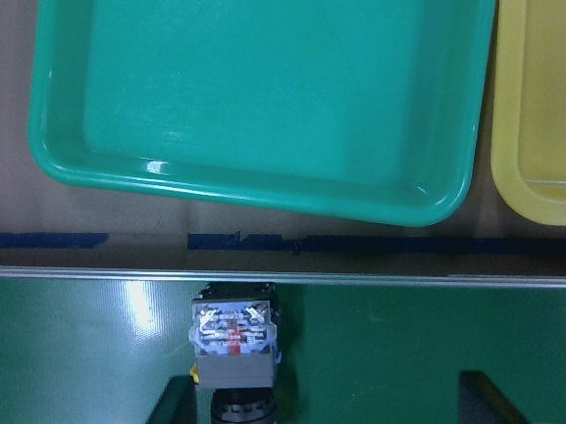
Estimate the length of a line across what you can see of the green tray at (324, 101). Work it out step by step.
Physical size ≈ 24.9 cm
Opposite edges: (30, 106), (480, 106)
Size in pixels = 480 - 30 = 450 px
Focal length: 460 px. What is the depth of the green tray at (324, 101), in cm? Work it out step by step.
Depth = focal length × physical size / size in pixels = 460 × 24.9 / 450 = 25.5 cm
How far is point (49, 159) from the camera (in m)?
0.259
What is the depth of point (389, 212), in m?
0.249
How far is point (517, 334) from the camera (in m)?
0.214
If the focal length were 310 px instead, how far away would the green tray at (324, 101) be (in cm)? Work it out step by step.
Depth = focal length × physical size / size in pixels = 310 × 24.9 / 450 = 17.2 cm
